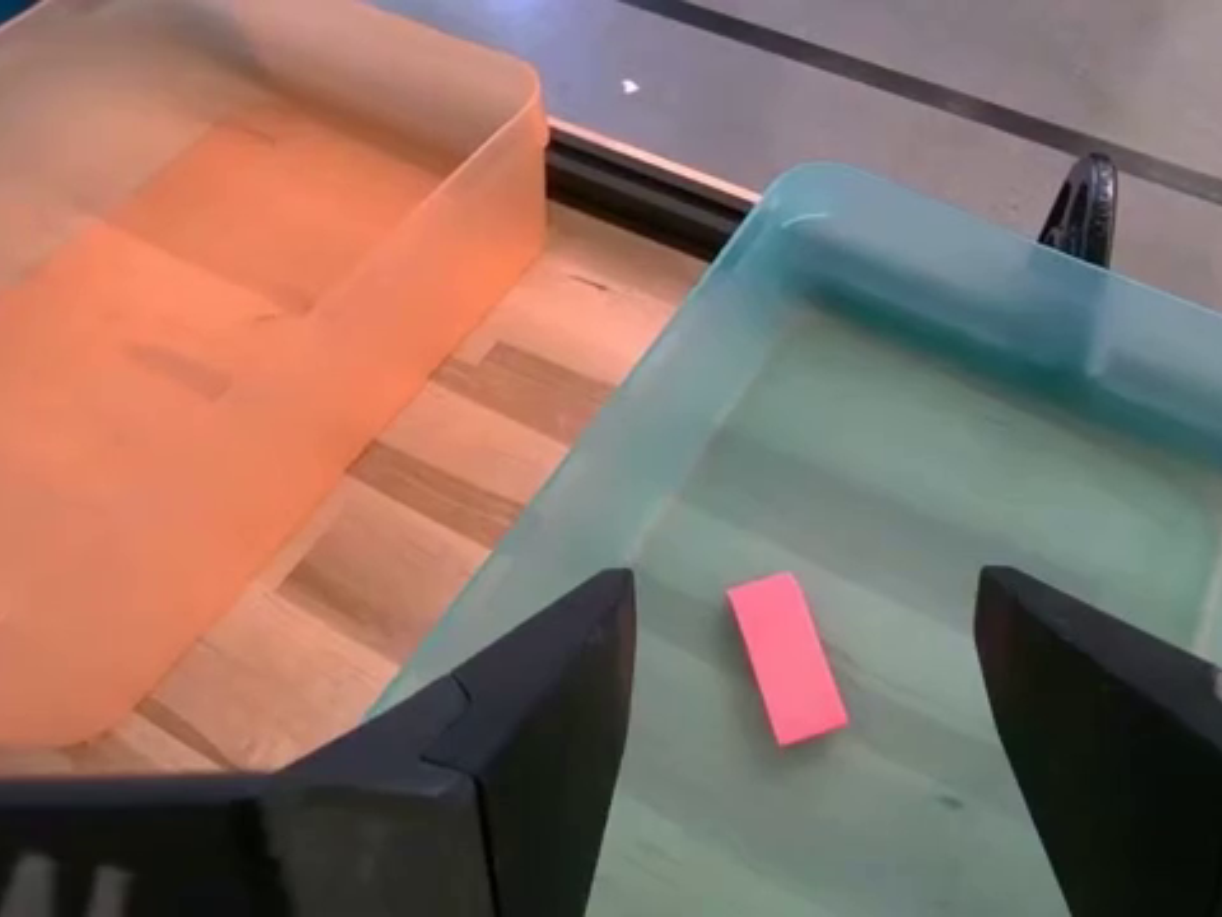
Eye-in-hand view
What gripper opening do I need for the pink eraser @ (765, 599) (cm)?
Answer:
The pink eraser @ (765, 599): about 2.0 cm.
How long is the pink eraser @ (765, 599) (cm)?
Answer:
That's around 4.7 cm.
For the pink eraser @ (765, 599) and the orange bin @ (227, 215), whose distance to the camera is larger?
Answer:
That would be the orange bin.
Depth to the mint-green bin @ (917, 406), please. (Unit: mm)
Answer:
Roughly 294 mm.
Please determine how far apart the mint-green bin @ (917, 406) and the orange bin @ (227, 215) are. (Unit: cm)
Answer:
Best guess: 28.8 cm.
